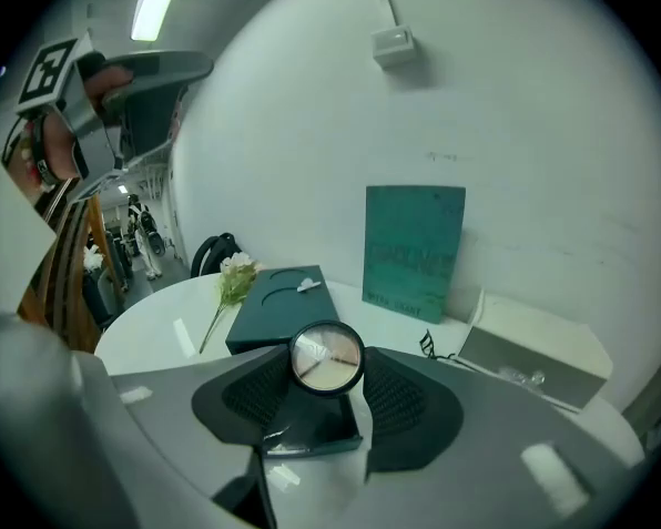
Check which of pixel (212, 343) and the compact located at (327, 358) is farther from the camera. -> pixel (212, 343)
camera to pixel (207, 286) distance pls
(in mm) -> 445 millimeters
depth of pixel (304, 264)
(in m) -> 0.540 meters
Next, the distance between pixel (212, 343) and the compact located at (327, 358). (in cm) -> 27.4 centimeters
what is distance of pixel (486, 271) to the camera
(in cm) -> 24.8 centimeters
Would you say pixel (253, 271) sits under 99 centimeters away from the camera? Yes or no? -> yes
